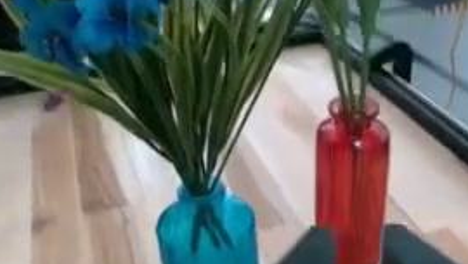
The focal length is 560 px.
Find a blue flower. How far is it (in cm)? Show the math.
Position in the image: (117, 6)
Opposite edges: (80, 12), (158, 12)
Span in pixels = 158 - 80 = 78 px
Physical span ≈ 3.1 cm
Depth = focal length * physical span / span in pixels = 560 * 3.1 / 78 = 22.3 cm
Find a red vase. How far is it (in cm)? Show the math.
Position in the image: (352, 136)
Opposite edges: (316, 186), (387, 186)
Span in pixels = 387 - 316 = 71 px
Physical span ≈ 5.1 cm
Depth = focal length * physical span / span in pixels = 560 * 5.1 / 71 = 40.2 cm
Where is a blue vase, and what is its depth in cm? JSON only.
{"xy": [205, 224], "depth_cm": 34.6}
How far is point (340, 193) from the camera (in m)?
0.40
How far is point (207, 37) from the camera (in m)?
0.28
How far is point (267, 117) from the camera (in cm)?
64.3
